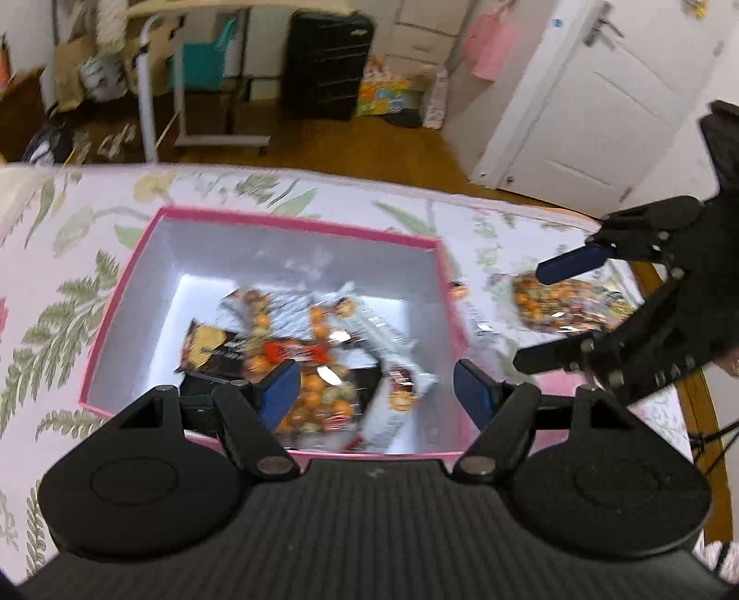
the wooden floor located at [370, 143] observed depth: 146.5 centimetres
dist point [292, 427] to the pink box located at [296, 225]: 18.0 centimetres
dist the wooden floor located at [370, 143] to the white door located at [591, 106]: 102.4 centimetres
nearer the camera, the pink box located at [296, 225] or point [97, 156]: The pink box located at [296, 225]
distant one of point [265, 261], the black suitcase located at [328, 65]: The black suitcase located at [328, 65]
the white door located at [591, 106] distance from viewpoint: 111.1 centimetres
